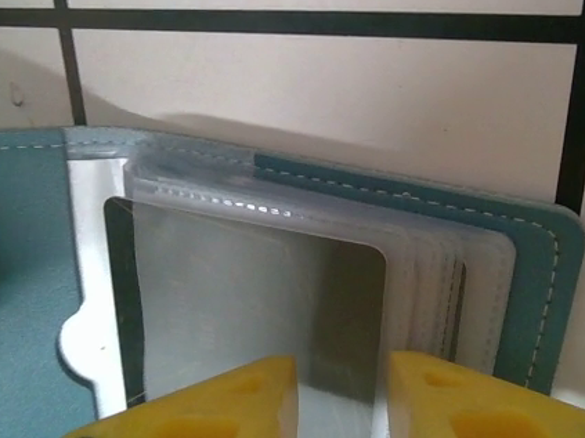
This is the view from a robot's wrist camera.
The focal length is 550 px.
Seen from the camera, which is farther off, the spot at pixel 440,61 or the spot at pixel 18,173? the spot at pixel 18,173
Depth check: is the spot at pixel 69,379 in front of the spot at pixel 192,296 from the camera's point of view? no
How far off is the spot at pixel 159,131 from whoever took this picture? 11.3 cm
If I'm looking through this camera, how far away is the spot at pixel 162,307? 11.1 cm
Estimate the camera's range to the spot at pixel 97,120. 11.9 cm
What is the direct line distance between the spot at pixel 192,296 and the spot at pixel 159,131? 3.4 cm
